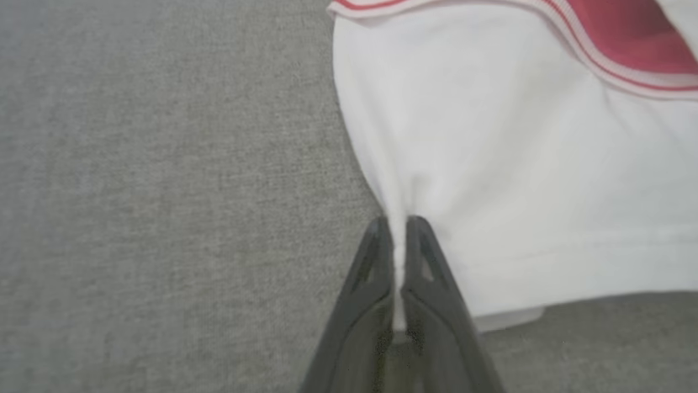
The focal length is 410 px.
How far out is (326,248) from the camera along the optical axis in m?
0.103

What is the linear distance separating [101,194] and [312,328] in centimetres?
6.8

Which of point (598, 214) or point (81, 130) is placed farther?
point (81, 130)

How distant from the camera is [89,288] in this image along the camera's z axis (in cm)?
10.0

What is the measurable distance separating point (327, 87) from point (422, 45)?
0.112 ft

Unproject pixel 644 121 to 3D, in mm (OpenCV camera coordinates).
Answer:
(84, -22, 108)

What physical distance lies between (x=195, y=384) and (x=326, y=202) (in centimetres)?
5.0

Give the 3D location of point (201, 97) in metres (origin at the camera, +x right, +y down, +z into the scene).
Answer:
(-0.046, -0.031, 0.135)

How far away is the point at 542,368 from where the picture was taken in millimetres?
85

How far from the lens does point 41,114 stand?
0.134 metres

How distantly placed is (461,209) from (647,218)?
0.047m

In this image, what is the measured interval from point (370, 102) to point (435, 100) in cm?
2.0

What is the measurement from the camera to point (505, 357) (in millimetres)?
87

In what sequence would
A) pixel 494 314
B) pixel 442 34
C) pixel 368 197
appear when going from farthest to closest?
1. pixel 442 34
2. pixel 368 197
3. pixel 494 314

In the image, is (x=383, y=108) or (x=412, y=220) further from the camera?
(x=383, y=108)

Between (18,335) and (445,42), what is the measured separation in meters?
0.135

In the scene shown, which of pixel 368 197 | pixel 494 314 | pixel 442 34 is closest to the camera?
pixel 494 314

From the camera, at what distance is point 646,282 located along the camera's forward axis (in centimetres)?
8.8

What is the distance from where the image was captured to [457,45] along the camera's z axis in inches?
5.02

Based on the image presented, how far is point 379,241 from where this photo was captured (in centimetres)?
9.0

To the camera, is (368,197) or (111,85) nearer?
(368,197)

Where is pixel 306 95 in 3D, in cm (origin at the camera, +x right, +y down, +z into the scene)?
(-1.3, -3.2, 13.4)

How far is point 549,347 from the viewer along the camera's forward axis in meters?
0.087
